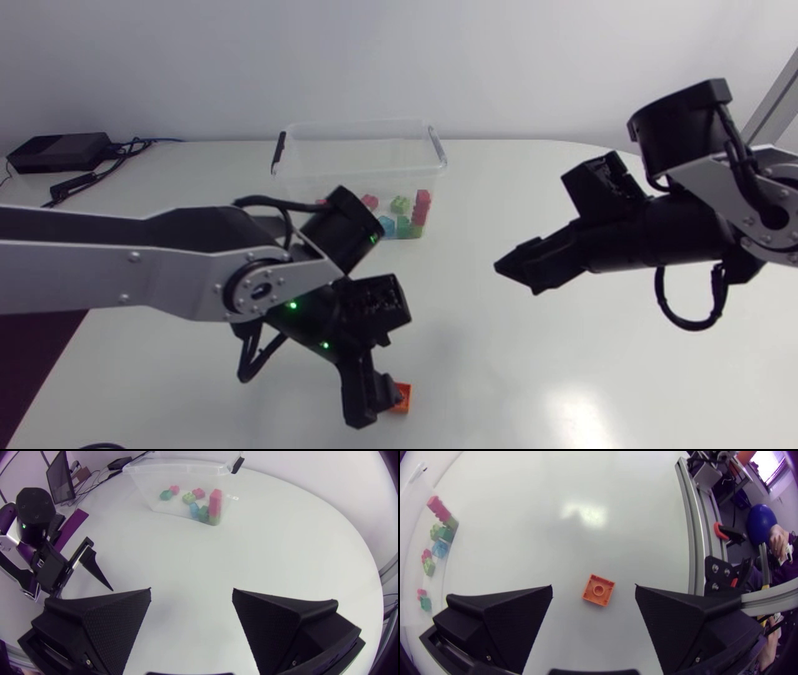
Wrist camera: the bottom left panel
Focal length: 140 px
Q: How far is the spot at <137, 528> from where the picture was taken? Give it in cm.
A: About 40.8 centimetres
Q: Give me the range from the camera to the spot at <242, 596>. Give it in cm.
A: About 9.1 centimetres
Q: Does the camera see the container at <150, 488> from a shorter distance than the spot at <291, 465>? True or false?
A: True
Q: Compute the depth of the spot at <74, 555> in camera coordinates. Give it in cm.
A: About 17.2 centimetres
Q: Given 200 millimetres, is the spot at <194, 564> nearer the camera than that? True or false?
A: False
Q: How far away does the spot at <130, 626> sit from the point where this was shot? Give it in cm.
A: About 7.2 centimetres
